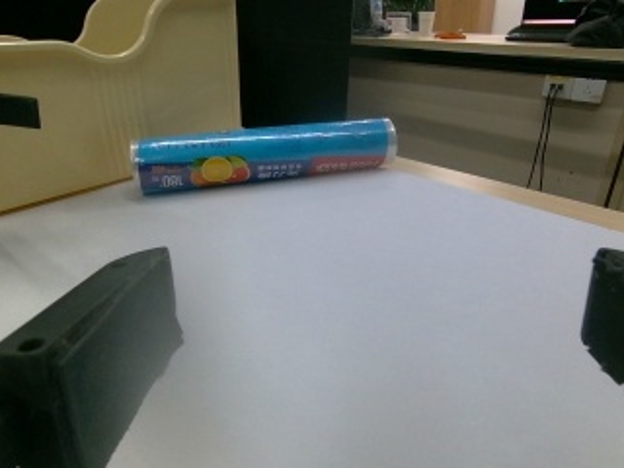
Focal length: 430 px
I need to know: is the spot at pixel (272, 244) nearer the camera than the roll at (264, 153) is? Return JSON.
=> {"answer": true}
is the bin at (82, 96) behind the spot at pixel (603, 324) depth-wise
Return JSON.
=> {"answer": true}
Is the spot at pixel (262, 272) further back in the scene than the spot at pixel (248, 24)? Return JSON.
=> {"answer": false}
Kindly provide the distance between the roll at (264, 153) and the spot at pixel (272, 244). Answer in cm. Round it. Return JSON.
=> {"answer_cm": 15}
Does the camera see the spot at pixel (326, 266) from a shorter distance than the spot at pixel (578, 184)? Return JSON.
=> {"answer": true}
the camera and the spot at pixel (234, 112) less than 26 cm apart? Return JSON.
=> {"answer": false}
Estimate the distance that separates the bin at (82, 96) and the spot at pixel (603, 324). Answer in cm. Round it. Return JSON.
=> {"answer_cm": 49}
